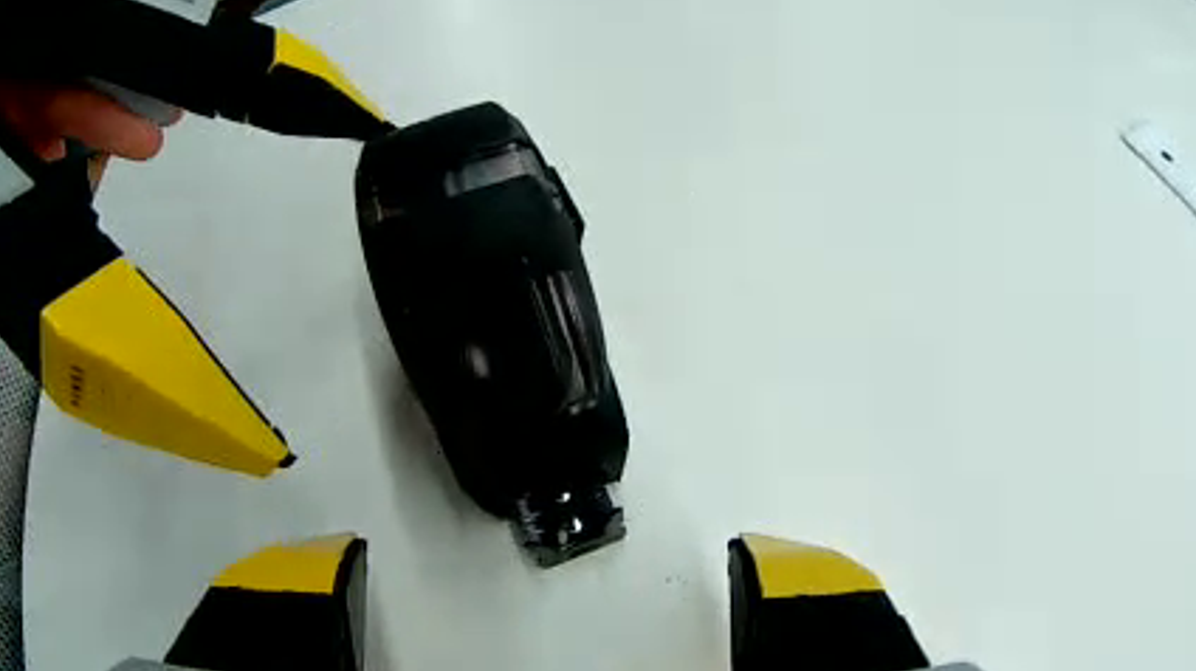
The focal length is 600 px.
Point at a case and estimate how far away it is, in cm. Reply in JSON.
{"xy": [495, 305], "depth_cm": 12.0}
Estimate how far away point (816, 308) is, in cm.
18.4
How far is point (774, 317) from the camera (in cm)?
18.5
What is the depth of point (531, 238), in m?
0.121
